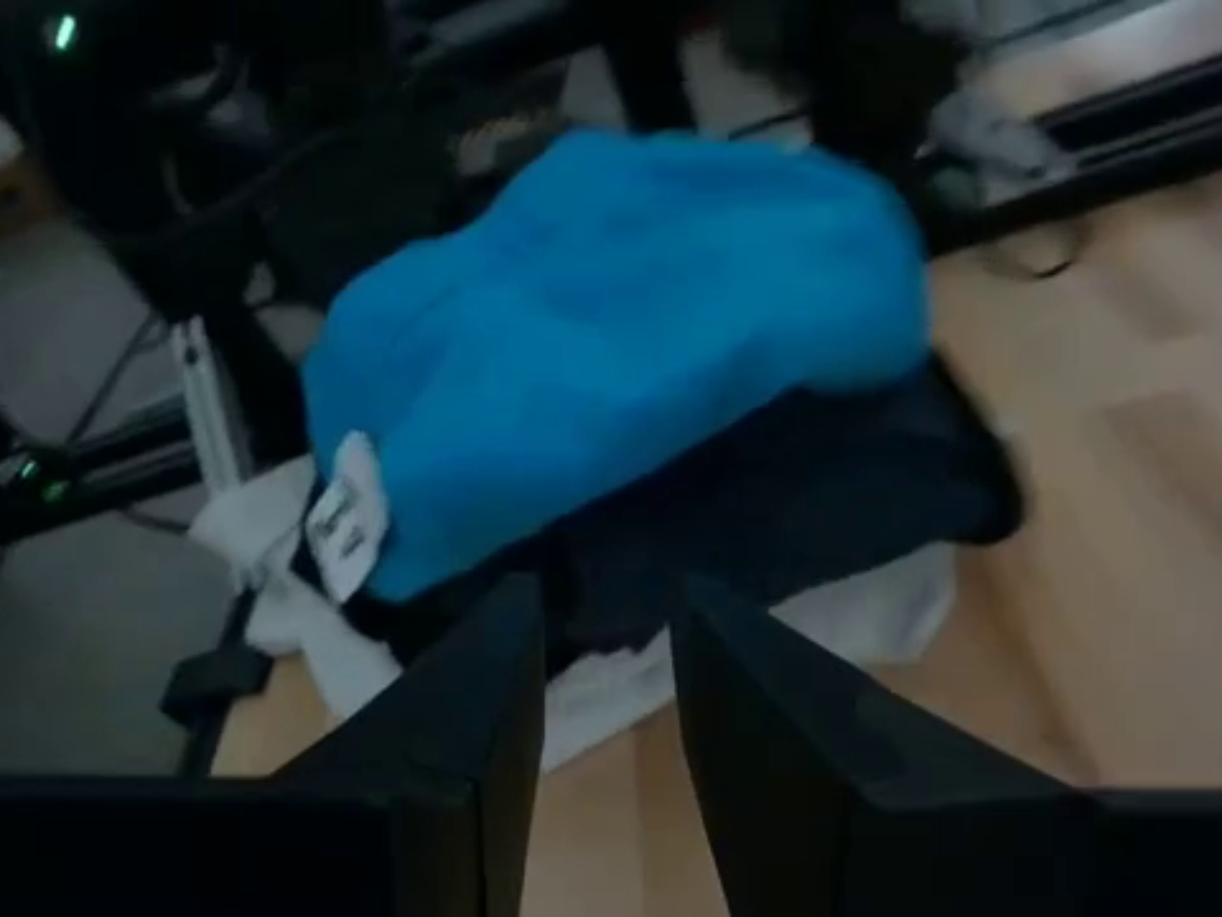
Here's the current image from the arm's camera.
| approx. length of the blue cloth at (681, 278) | 180 mm |
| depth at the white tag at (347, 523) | 228 mm |
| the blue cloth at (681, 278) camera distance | 216 mm |
